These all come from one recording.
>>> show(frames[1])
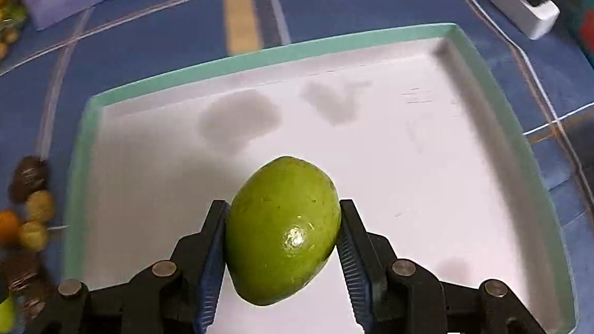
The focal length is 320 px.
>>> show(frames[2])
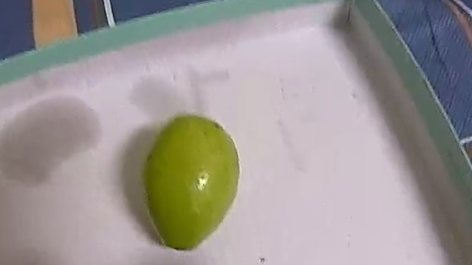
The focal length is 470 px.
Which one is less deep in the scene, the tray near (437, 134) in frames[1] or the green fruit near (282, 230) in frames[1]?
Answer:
the green fruit
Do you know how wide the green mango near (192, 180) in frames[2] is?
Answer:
about 37 millimeters
